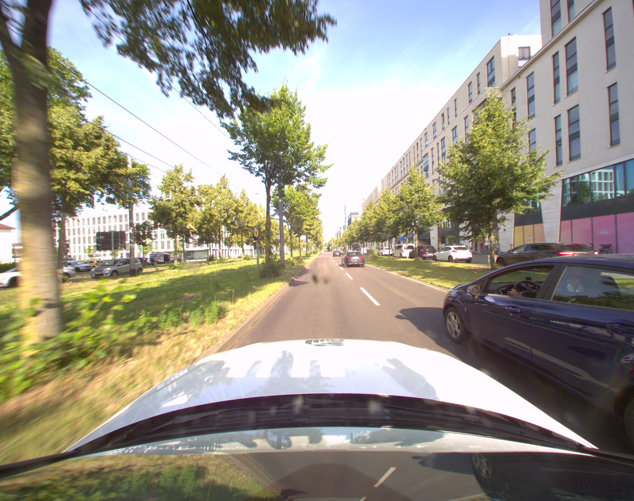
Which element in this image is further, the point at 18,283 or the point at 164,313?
the point at 18,283

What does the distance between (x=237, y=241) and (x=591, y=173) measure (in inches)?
2860

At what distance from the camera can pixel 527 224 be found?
1006 inches

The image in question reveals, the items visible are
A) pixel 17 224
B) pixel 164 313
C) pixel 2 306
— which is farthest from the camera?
pixel 2 306

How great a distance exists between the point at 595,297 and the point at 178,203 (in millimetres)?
26461

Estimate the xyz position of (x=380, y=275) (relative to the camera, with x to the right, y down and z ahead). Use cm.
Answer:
(356, 156, 1430)

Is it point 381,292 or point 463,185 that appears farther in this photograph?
point 463,185

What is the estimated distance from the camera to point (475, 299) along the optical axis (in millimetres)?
3371

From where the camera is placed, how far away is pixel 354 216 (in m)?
61.7

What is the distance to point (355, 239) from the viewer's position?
177ft

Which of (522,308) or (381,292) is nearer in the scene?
(522,308)

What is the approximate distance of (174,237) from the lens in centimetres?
2248

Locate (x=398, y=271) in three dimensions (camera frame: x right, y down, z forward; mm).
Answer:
(4957, 1421, 15342)

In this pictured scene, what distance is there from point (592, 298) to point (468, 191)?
37.2ft

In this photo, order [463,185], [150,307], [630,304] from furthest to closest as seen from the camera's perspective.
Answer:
[463,185] → [150,307] → [630,304]

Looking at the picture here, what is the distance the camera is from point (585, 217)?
20.0 m

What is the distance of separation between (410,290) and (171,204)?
21756mm

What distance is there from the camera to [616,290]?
6.15 feet

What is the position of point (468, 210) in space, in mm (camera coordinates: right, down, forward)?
(7522, -1955, 12165)

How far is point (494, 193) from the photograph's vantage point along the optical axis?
38.5 feet

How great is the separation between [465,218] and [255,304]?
42.6 ft

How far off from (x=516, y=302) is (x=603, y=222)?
25653 mm

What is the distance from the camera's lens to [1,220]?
19.8 meters
